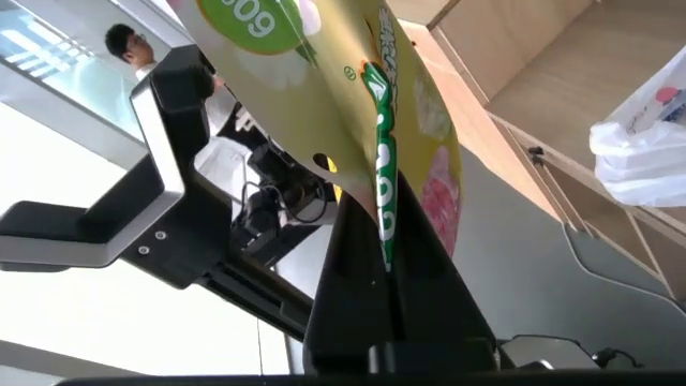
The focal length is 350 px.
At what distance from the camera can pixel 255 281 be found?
348mm

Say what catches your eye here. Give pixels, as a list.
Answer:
- packet (355, 108)

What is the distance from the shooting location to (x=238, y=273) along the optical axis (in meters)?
0.341
